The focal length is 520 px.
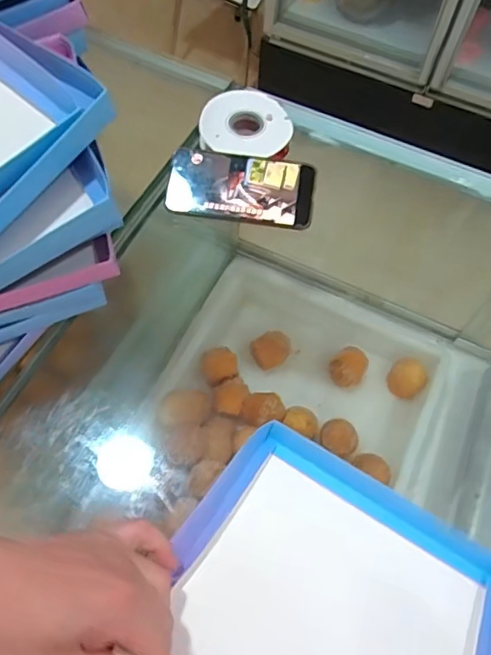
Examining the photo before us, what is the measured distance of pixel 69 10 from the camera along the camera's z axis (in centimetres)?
52.0

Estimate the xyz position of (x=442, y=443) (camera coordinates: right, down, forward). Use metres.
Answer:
(0.307, 0.181, 0.815)

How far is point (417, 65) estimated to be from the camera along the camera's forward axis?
5.514ft

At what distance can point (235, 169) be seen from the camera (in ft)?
1.923

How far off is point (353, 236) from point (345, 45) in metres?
0.633

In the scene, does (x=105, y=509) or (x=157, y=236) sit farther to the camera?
(x=157, y=236)

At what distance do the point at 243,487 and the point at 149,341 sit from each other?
45.9 centimetres

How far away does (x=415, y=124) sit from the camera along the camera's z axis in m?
1.742

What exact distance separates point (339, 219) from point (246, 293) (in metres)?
0.964

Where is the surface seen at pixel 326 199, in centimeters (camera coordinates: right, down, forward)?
(26.8, -42.5, 174.0)

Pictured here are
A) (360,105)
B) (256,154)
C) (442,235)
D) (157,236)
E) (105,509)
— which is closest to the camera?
(105,509)

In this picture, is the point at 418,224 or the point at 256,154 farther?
the point at 418,224

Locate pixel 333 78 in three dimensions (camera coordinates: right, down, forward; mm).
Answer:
(307, -862, 1819)

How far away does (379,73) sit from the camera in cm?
175.6

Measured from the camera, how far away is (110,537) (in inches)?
13.28

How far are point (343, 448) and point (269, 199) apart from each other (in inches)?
15.17

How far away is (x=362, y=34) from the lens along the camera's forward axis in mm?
1711

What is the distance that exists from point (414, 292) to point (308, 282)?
869 millimetres

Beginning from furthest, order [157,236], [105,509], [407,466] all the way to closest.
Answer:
1. [157,236]
2. [407,466]
3. [105,509]

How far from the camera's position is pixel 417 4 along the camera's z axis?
1.589m

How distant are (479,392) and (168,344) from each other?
1.644 feet

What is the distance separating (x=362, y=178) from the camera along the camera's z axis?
67.05 inches

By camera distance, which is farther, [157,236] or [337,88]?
[337,88]
